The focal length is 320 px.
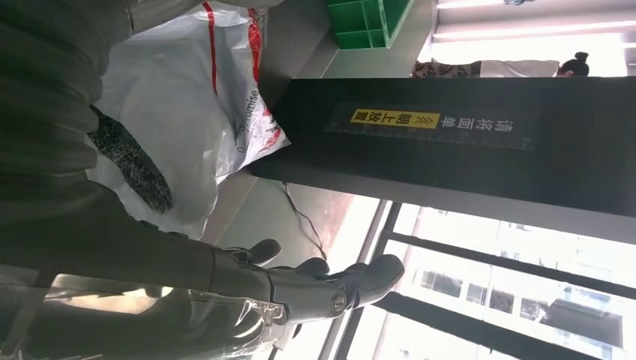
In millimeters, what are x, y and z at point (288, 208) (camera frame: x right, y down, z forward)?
(-51, 44, 580)

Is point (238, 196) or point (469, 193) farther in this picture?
point (238, 196)

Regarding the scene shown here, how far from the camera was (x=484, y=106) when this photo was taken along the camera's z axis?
323 mm

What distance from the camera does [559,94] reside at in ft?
0.984

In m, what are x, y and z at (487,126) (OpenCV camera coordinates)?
(0.164, -0.056, 0.308)

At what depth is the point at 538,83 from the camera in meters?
0.316

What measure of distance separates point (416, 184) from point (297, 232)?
0.357 meters

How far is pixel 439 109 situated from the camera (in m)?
0.342

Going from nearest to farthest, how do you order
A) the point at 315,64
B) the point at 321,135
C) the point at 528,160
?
the point at 528,160, the point at 321,135, the point at 315,64

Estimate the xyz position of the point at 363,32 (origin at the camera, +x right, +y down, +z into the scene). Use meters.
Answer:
(0.080, -0.261, 0.554)

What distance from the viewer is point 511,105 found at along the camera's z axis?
31.2 cm

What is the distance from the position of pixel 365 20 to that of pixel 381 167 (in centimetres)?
33.0

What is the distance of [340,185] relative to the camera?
35.9 cm

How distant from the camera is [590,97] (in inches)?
11.29

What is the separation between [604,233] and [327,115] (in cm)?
28.7

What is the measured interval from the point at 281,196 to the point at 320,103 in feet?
0.642

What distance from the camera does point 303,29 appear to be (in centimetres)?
48.7

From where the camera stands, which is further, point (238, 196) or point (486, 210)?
point (238, 196)

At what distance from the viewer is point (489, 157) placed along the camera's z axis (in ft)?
0.947

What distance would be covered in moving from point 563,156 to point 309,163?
0.768 feet

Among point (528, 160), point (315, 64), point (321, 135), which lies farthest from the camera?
point (315, 64)

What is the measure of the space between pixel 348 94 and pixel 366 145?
0.093 metres

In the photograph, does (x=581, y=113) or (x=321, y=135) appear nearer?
(x=581, y=113)
